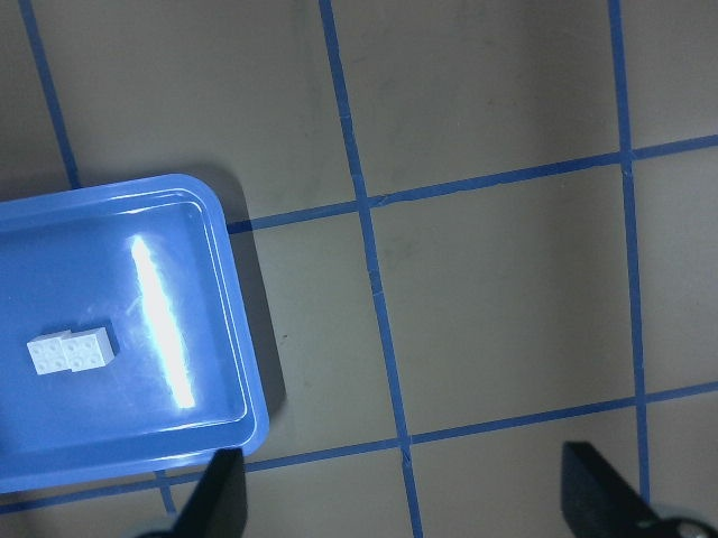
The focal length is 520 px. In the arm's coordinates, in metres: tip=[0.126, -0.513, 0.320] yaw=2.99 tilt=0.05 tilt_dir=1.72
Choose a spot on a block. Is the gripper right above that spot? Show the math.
Block: pixel (46, 348)
Going straight down, the gripper lands at: (370, 276)
Error right in the picture ≈ -0.294 m
Error up in the picture ≈ -0.053 m
Picture right, in the arm's axes = (cos(yaw), sin(yaw)) = (cos(2.99), sin(2.99)) = (-0.989, 0.151)
Picture up, in the arm's axes = (-sin(yaw), cos(yaw)) = (-0.151, -0.989)
Move = error right · picture right + error up · picture up = -0.294 · (-0.989, 0.151) + (-0.053) · (-0.151, -0.989) = (0.299, 0.008) m
Target = tip + move = (0.126, -0.513) + (0.299, 0.008) = (0.425, -0.505) m
Distance to move = √(0.299² + 0.008²) = 0.299 m
Lined up (within 0.02 m)? 0.299 ≥ 0.02, so no
